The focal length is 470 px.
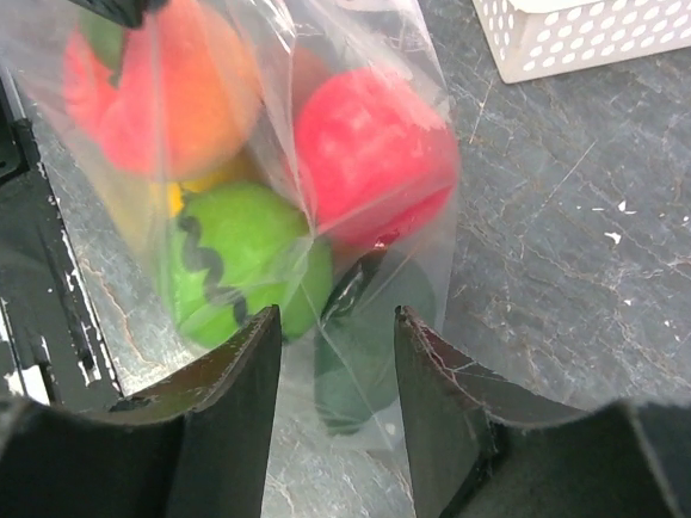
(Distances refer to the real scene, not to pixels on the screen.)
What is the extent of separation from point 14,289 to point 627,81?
1.615 ft

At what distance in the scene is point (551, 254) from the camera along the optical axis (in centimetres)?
32.2

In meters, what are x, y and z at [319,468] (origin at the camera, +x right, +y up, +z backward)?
(-0.017, -0.131, -0.290)

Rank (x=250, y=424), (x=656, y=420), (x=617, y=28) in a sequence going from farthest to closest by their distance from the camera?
1. (x=617, y=28)
2. (x=250, y=424)
3. (x=656, y=420)

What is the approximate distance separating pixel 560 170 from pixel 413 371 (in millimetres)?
286

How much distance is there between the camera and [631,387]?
0.292 m

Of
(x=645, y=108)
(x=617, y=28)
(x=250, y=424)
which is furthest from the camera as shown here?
(x=645, y=108)

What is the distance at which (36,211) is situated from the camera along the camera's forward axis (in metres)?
0.362

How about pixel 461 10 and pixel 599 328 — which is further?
pixel 461 10

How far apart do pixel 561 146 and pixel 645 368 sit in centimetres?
16.5

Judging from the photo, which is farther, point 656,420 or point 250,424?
point 250,424

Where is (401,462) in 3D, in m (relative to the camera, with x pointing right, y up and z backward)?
(0.035, -0.126, -0.288)

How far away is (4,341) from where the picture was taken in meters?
0.329

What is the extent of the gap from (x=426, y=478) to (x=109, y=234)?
33.1cm

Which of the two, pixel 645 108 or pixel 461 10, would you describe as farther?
pixel 461 10

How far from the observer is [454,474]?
2.78 inches

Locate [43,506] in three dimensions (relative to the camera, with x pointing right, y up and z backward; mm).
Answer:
(-24, -20, -37)

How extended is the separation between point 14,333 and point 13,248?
0.067m

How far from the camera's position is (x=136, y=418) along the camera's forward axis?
64mm

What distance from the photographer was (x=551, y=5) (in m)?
0.285

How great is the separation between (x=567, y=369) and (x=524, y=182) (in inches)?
5.29

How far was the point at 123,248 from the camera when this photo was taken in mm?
347

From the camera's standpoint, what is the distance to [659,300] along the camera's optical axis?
1.008ft
